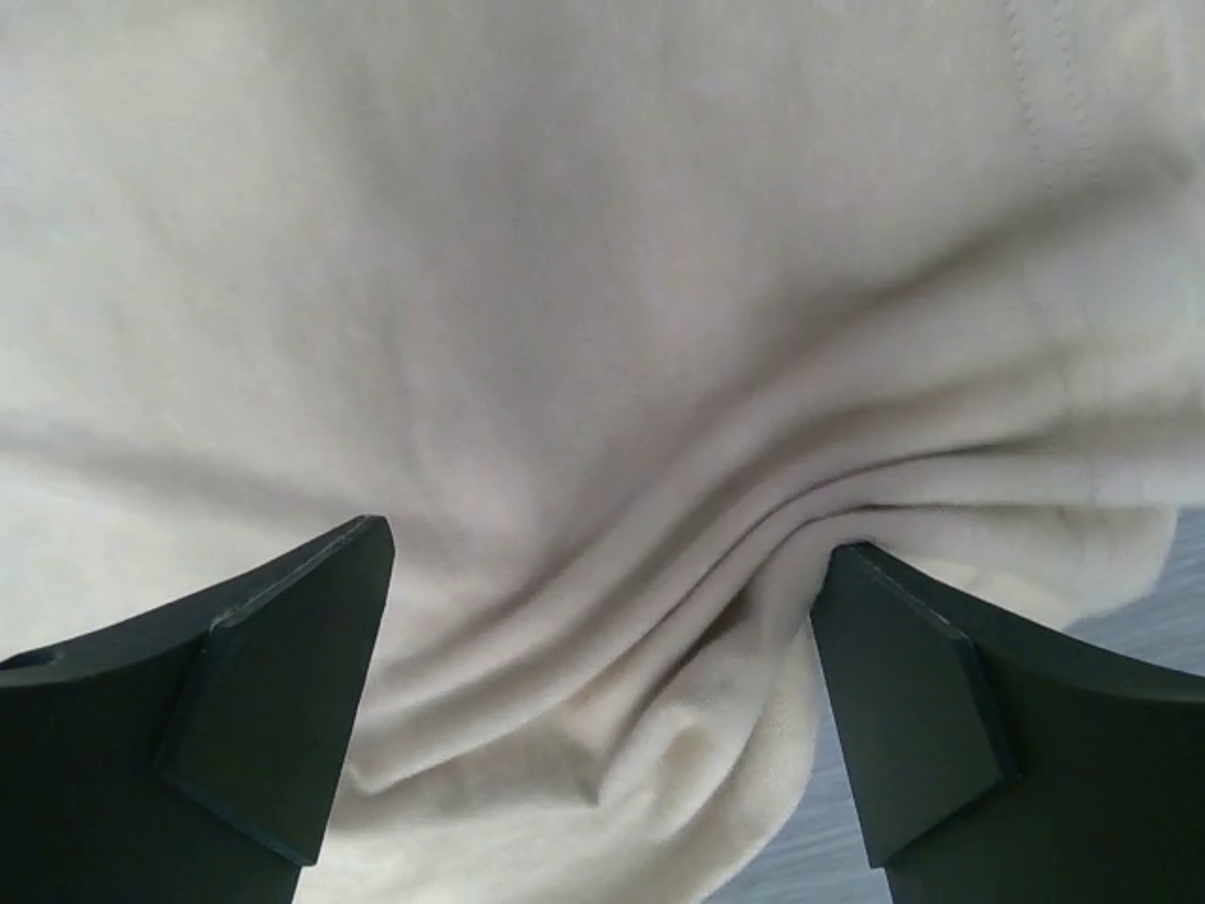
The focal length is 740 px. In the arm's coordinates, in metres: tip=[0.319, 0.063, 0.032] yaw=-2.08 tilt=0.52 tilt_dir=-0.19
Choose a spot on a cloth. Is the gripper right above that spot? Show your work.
Cloth: at (650, 300)
Going straight down, the gripper lands at: (605, 506)
Gap right in the picture ≈ 0.008 m
Gap up in the picture ≈ 0.045 m
Picture right, in the arm's axes = (cos(yaw), sin(yaw)) = (cos(-2.08), sin(-2.08)) = (-0.487, -0.873)
Picture up, in the arm's axes = (-sin(yaw), cos(yaw)) = (0.873, -0.487)
Move = gap right · picture right + gap up · picture up = 0.008 · (-0.487, -0.873) + 0.045 · (0.873, -0.487) = (0.035, -0.029) m
Goal = tip + move = (0.319, 0.063) + (0.035, -0.029) = (0.354, 0.034) m
Distance to move = √(0.035² + (-0.029)²) = 0.045 m
Lined up (within 0.02 m)? 0.045 ≥ 0.02, so no
